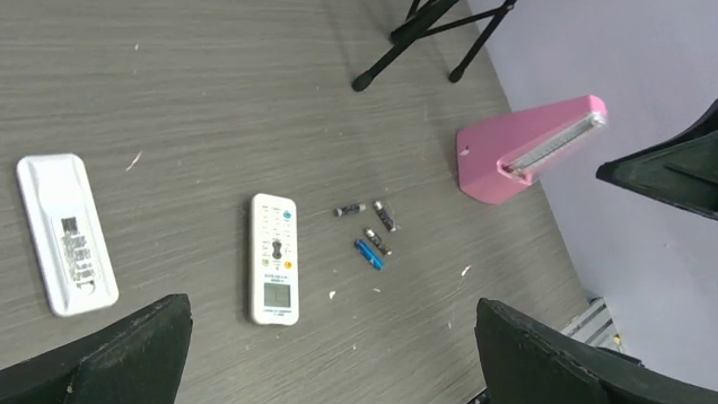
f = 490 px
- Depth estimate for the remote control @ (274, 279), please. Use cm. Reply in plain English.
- In camera coordinates, the remote control @ (274, 279) has a depth of 47.7 cm.
